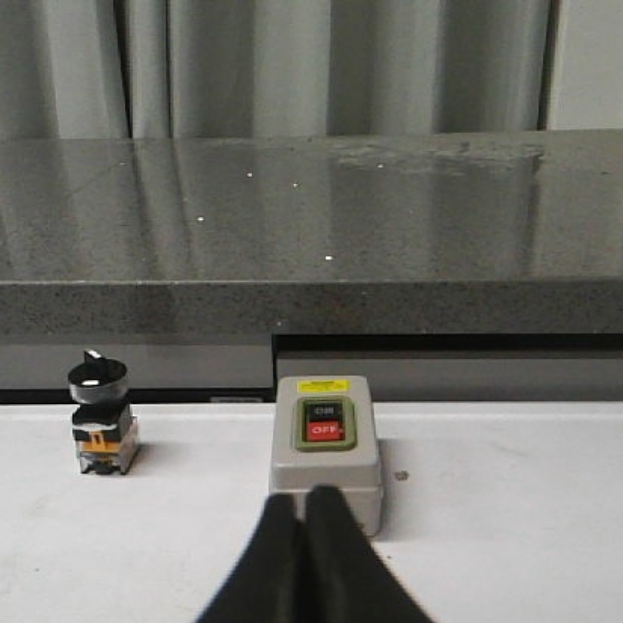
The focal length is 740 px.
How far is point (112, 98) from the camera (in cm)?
105.9
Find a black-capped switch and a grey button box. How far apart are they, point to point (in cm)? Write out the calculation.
Black-capped switch: at (103, 415), depth ≈ 44.6 cm
Grey button box: at (329, 463), depth ≈ 38.2 cm
Offset in the image plane ≈ 13.4 cm
Depth offset = 44.6 - 38.2 = 6.4 cm
Straight-line distance = √(offset in the image plane² + depth offset²) = √(13.4² + 6.4²) = 14.8 cm
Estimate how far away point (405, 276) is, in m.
0.503
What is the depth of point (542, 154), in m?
0.885
